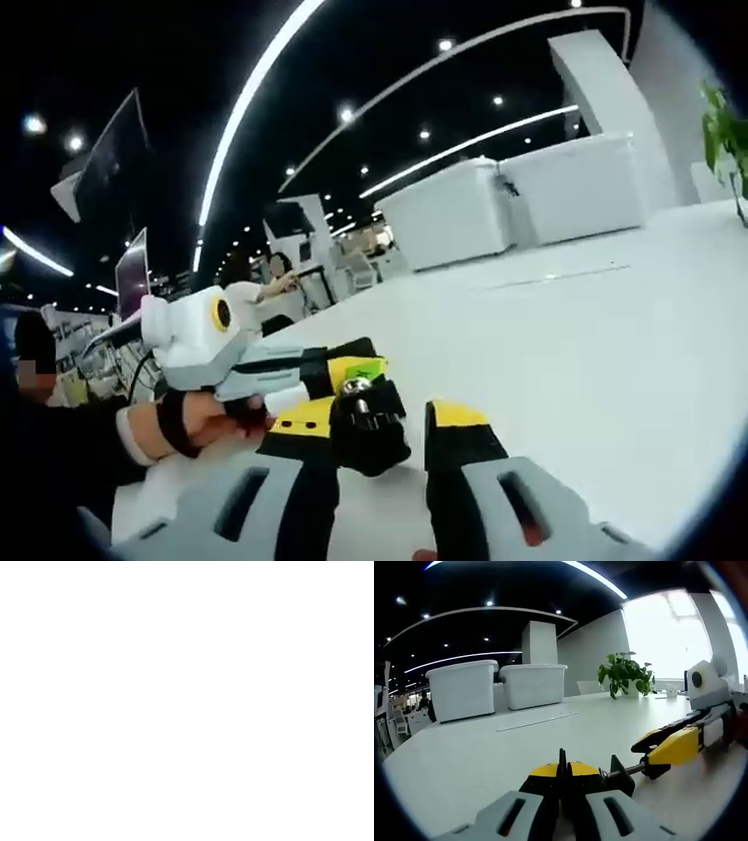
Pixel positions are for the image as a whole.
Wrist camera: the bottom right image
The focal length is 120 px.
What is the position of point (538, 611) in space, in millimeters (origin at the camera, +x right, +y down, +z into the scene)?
(-648, -2212, 2291)

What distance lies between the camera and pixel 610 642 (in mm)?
2461

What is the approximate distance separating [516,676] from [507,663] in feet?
17.492

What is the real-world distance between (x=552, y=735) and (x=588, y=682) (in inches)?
51.05

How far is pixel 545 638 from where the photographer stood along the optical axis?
2801mm

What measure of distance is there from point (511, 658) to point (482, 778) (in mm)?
5870

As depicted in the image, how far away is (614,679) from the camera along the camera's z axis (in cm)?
78.2

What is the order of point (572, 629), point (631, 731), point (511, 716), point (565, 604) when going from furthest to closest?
point (572, 629) > point (565, 604) > point (511, 716) > point (631, 731)

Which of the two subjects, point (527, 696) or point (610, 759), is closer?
point (610, 759)

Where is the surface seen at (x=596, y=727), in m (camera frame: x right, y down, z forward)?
(0.080, 0.061, 0.295)

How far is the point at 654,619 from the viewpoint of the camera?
1461mm

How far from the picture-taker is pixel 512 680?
59.4 centimetres

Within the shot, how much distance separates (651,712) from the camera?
36.0 cm

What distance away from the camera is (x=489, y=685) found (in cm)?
52.7

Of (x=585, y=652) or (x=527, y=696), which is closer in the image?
(x=527, y=696)

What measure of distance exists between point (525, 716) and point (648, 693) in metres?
0.787

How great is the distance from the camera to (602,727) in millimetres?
295
